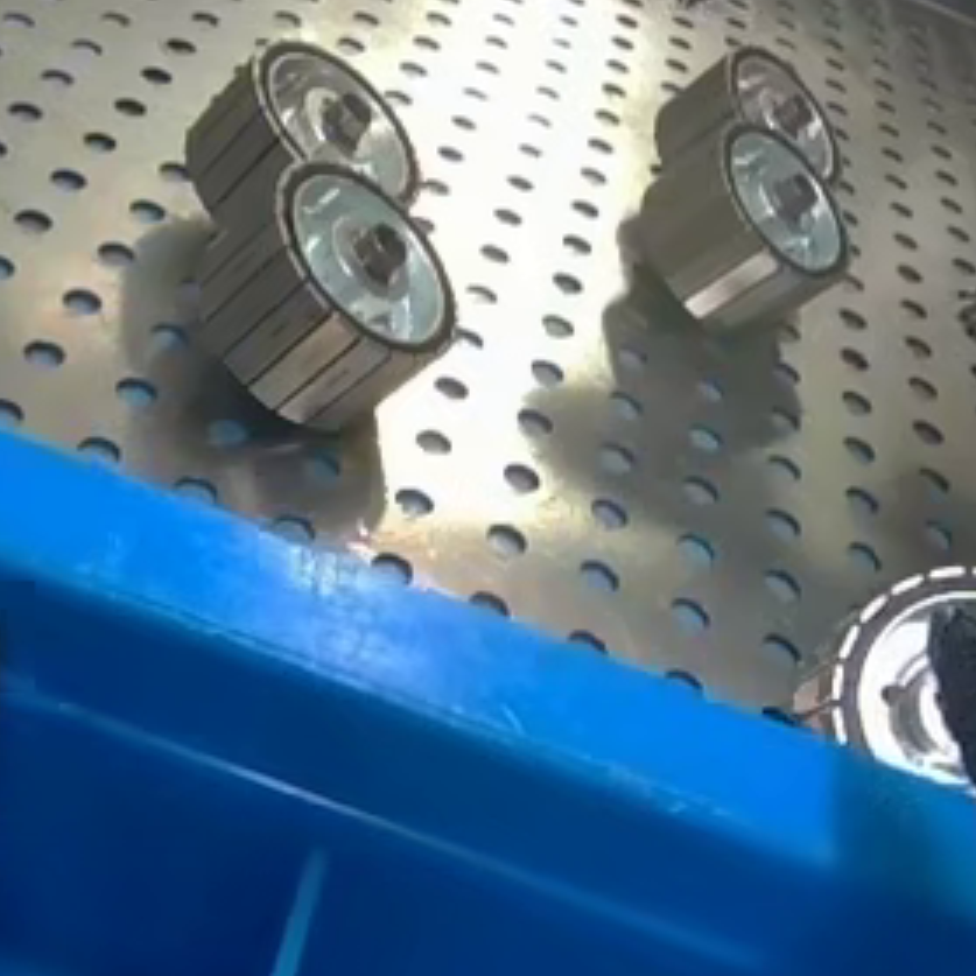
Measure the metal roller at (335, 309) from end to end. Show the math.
True size ~ 3.9 cm
Edge pixels: (230, 204), (406, 380)
Apparent size = sqrt((406 - 230)**2 + (380 - 204)**2) = 249 px
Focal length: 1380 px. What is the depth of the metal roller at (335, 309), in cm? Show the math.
Distance = focal length * true size / apparent size = 1380 * 3.9 / 249 = 21.6 cm
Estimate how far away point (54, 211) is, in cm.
23.6
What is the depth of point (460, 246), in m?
0.28
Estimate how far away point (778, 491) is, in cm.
24.9
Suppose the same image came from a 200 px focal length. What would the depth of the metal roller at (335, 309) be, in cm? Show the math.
Distance = focal length * true size / apparent size = 200 * 3.9 / 249 = 3.1 cm
